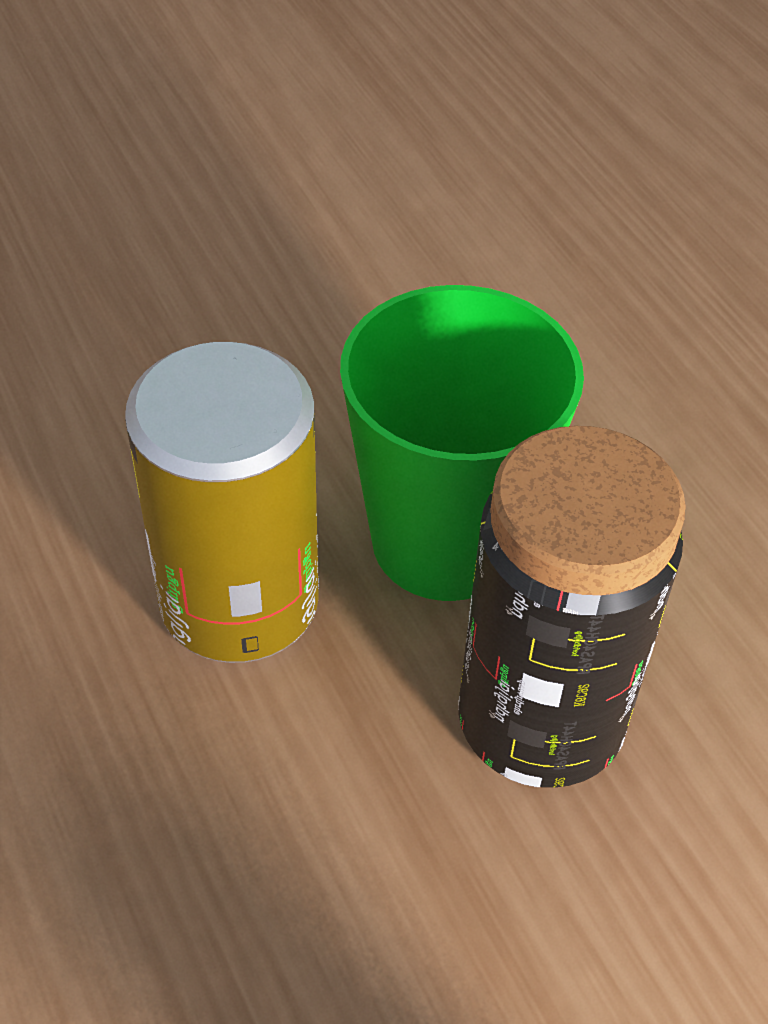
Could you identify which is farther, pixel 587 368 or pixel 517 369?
pixel 587 368

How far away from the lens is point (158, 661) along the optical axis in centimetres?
56.6

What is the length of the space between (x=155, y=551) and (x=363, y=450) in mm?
87

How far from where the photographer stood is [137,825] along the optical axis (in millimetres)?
521

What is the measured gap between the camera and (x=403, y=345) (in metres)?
0.562

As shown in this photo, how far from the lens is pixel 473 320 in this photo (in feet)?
1.838

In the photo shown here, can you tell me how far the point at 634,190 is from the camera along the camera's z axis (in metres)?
0.759

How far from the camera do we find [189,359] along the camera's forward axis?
50.2 centimetres

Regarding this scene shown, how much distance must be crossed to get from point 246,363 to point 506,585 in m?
0.129

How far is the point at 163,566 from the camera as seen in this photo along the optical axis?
0.528m

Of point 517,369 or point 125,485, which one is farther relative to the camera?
point 125,485

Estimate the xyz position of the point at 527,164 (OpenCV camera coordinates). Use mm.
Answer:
(79, -191, 771)

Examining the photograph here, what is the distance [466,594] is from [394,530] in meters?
0.050

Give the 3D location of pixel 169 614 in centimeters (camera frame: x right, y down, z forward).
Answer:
(-8.5, 4.1, 55.5)

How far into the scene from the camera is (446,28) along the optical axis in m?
0.851

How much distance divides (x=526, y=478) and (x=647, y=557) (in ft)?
0.152

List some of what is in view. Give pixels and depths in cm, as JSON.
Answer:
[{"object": "cup", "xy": [449, 401], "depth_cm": 59.0}]

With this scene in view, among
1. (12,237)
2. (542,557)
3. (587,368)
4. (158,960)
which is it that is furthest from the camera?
(12,237)
